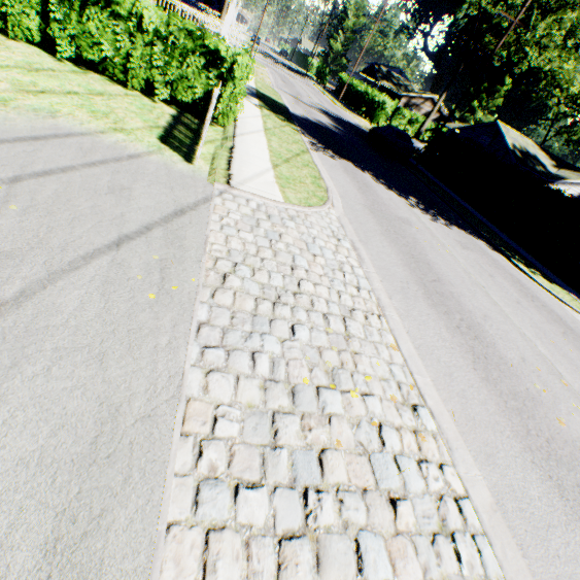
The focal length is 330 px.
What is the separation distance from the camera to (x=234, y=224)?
240 inches

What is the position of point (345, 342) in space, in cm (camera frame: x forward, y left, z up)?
(480, -79, -75)

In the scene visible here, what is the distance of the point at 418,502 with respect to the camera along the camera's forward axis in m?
3.40

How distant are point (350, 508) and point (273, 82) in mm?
31299

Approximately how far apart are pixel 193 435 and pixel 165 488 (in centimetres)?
47

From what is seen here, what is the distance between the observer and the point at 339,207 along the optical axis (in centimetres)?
957

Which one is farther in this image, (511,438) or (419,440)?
(511,438)

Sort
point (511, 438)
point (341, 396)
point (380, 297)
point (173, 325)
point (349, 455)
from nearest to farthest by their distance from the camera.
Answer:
point (349, 455) < point (173, 325) < point (341, 396) < point (511, 438) < point (380, 297)

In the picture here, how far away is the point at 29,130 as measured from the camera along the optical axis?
17.9 feet

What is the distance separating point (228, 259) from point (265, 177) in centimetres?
415

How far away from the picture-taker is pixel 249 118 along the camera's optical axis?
509 inches

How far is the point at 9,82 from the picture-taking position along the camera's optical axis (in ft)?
21.1

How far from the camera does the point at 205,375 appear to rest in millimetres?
3430

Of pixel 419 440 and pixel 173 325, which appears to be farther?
pixel 419 440

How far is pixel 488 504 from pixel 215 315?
3.77 m

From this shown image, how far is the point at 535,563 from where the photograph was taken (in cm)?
355

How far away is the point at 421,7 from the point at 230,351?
9922 cm

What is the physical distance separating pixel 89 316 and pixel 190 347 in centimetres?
107

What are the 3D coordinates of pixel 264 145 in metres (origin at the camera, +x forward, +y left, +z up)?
(10.84, 0.87, 4.83)

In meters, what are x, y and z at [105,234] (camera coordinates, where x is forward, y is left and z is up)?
(4.36, 2.51, 0.76)

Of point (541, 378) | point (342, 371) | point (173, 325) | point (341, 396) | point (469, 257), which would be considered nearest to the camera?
point (173, 325)

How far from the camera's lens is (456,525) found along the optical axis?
3420 mm
